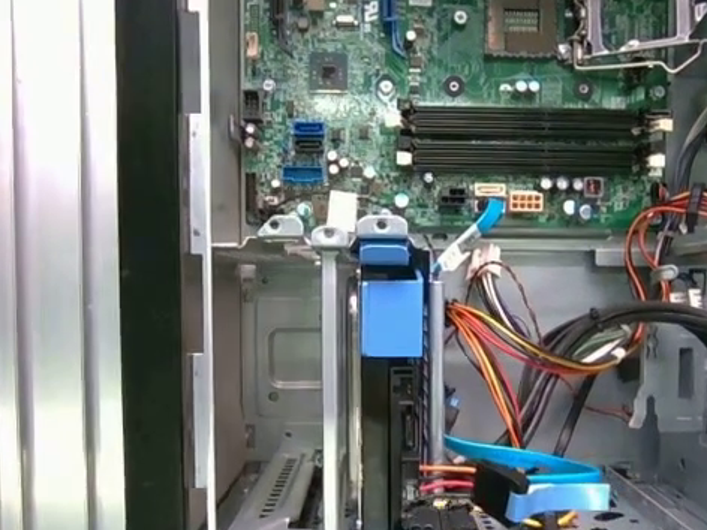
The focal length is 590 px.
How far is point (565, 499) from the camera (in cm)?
17.0
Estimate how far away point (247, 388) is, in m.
0.35
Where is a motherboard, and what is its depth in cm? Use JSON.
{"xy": [414, 77], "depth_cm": 33.6}
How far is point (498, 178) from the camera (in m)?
0.34
